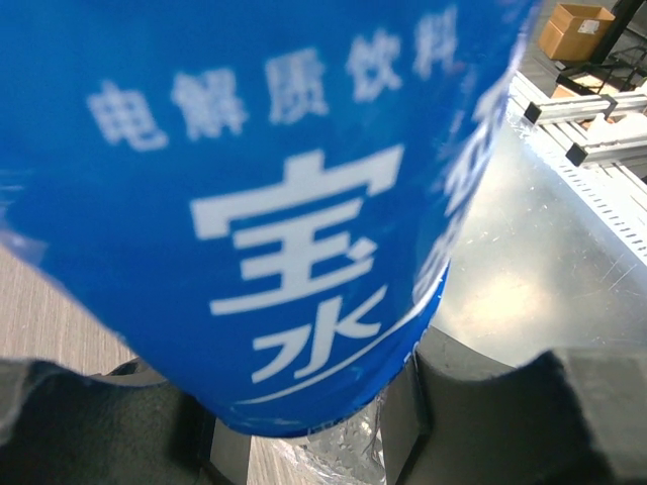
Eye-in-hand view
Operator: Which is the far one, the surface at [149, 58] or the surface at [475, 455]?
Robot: surface at [475, 455]
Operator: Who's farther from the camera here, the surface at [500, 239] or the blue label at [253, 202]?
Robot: surface at [500, 239]
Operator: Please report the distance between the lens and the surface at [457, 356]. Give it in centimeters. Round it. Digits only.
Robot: 8
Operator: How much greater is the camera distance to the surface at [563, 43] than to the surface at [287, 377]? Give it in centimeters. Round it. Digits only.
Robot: 276
